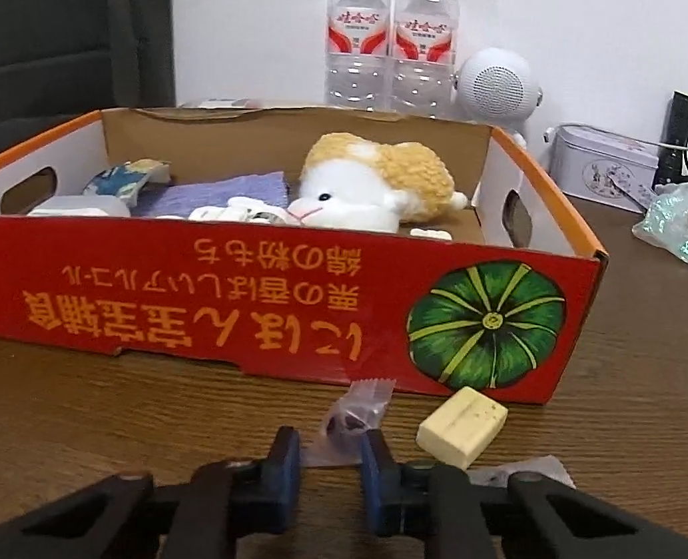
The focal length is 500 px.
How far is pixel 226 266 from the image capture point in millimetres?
170

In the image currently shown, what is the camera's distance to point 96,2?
0.359m

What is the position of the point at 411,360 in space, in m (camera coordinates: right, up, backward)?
(0.026, -0.030, -0.184)

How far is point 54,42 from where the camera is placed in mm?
381

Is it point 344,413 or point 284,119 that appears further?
point 284,119

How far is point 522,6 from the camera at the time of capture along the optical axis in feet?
1.410

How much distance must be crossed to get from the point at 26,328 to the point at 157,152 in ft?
0.716

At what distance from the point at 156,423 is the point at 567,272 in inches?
6.29

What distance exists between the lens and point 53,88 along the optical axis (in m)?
0.403

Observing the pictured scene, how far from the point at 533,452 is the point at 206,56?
50.3 centimetres

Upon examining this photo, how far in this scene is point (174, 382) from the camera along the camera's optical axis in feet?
0.633

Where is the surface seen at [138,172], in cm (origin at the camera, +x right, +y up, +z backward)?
(-14.4, 7.8, -32.4)

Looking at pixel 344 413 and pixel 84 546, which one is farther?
pixel 344 413

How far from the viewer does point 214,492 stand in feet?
0.263

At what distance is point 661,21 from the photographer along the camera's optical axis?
40.4 cm

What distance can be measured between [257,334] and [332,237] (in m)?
0.051

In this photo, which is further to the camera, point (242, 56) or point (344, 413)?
point (242, 56)

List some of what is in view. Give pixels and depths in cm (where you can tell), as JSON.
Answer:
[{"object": "clear plastic candy wrapper", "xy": [353, 422]}, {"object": "pale yellow rectangular block", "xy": [461, 416], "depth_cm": 17.0}]
